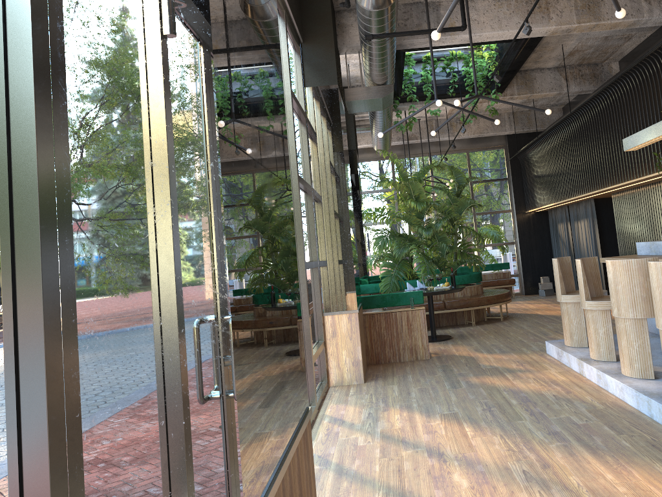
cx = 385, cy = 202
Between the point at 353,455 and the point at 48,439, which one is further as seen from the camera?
the point at 353,455

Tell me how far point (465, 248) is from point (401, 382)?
546cm

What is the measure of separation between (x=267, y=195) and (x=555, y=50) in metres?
8.77

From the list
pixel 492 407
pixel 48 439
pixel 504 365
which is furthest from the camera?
pixel 504 365

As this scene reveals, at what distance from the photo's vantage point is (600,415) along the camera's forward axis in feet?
14.1

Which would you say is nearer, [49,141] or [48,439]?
[48,439]

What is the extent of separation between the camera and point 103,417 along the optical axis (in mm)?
1271

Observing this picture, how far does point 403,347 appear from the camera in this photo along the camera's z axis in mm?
7145

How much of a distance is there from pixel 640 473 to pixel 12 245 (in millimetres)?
3297

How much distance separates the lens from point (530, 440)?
390 centimetres

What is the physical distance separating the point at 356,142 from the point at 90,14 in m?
9.60

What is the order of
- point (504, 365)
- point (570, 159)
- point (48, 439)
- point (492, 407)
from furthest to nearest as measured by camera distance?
point (570, 159)
point (504, 365)
point (492, 407)
point (48, 439)

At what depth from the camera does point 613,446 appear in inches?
144

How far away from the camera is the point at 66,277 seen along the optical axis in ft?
4.26

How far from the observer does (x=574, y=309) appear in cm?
624

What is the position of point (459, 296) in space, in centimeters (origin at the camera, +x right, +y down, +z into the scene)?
(129, 165, 1008)

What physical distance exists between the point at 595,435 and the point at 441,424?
1.15m

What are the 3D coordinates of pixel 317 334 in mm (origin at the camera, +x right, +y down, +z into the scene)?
(-719, 1402, 6084)

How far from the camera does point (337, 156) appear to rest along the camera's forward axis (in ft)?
20.8

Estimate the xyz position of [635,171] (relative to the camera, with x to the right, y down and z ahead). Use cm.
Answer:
(352, -44, 809)

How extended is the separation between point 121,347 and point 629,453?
10.7 ft

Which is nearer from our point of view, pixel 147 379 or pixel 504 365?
pixel 147 379

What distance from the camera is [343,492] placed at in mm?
3338
